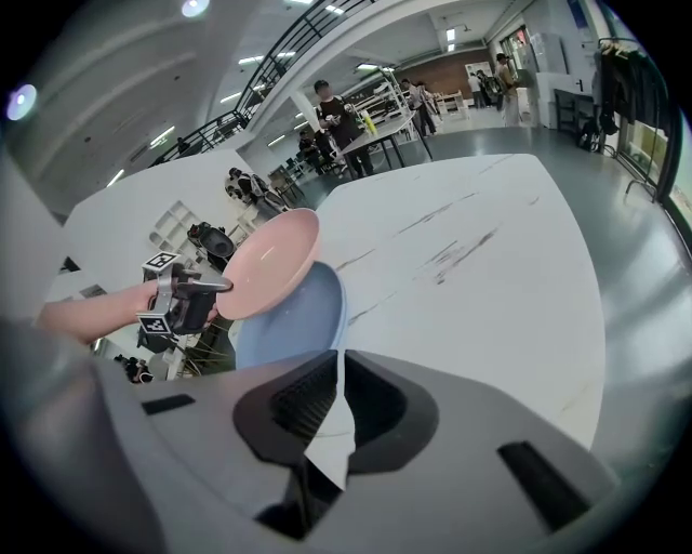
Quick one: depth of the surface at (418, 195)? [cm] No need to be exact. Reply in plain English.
The distance from the camera to the surface at (418, 195) comes out to 34cm.
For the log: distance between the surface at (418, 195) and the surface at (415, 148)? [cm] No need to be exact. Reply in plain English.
The segment joining the surface at (418, 195) and the surface at (415, 148) has a length of 334cm.
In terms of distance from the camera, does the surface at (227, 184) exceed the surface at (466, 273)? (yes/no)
Yes
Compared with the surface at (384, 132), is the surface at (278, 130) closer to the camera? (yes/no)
No
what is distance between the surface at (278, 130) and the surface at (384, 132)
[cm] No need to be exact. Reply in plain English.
The surface at (384, 132) lies at a distance from the surface at (278, 130) of about 541cm.
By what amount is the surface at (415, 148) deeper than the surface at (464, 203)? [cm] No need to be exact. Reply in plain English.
Along the optical axis, the surface at (415, 148) is offset behind the surface at (464, 203) by 229cm.
